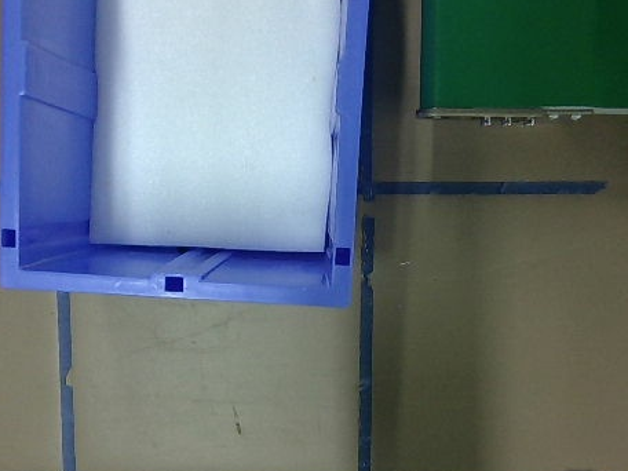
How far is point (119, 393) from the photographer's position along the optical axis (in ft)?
1.689

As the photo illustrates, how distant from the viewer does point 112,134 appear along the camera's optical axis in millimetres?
466

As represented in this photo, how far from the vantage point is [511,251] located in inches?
19.63

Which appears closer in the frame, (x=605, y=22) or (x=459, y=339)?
(x=605, y=22)

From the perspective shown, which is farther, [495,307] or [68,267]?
[495,307]

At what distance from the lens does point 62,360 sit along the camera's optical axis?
514mm

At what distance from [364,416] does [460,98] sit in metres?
0.259

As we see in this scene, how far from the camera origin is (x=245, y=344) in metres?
0.509

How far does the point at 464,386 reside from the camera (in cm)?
50.8

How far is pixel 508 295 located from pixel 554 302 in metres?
0.036

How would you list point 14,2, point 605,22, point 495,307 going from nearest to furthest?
point 14,2, point 605,22, point 495,307

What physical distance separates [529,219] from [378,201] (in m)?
0.119

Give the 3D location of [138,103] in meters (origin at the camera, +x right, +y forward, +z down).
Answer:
(-0.127, 0.464, -0.095)

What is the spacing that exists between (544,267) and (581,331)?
59 millimetres

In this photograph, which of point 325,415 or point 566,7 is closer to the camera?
point 566,7

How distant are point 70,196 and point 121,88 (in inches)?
3.45

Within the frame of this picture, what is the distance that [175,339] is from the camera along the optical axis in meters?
0.510

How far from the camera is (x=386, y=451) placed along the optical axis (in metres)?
0.514

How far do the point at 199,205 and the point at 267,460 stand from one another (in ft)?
0.712

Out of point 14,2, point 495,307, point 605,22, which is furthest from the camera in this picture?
point 495,307

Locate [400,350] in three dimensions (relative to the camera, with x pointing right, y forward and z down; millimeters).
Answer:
(69, 507, 92)

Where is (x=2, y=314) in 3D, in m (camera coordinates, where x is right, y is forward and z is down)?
(-0.252, 0.512, 0.064)

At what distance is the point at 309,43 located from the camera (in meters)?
0.460
